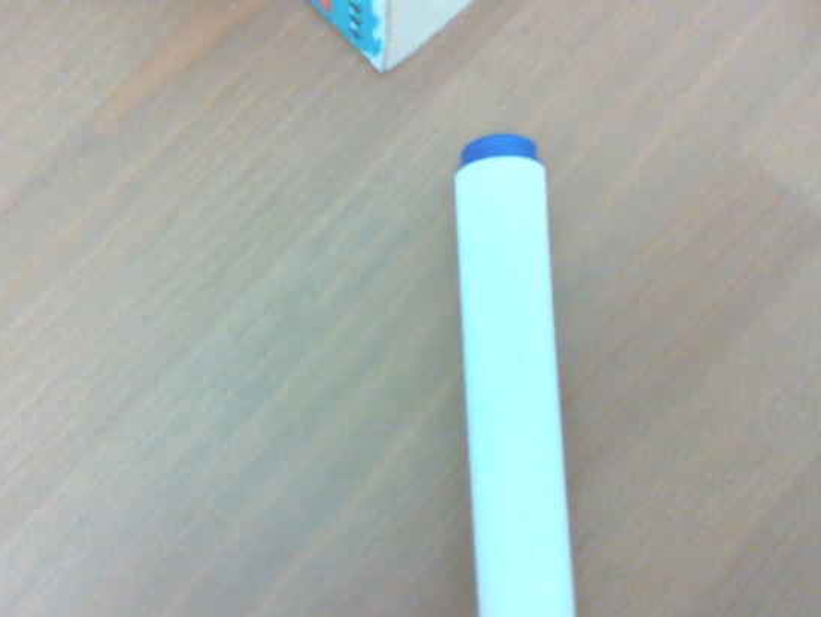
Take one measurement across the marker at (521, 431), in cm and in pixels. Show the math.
Physical span ~ 1.4 cm
Endpoints: (468, 435), (560, 429)
Apparent span = sqrt((560 - 468)**2 + (435 - 429)**2) = 92 px
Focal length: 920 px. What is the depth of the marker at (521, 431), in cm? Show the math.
Distance = focal length * physical span / apparent span = 920 * 1.4 / 92 = 14.0 cm
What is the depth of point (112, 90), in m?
0.17
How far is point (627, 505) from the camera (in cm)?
15.5
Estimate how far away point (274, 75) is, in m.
0.17
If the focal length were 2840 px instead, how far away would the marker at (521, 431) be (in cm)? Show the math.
Distance = focal length * physical span / apparent span = 2840 * 1.4 / 92 = 43.2 cm
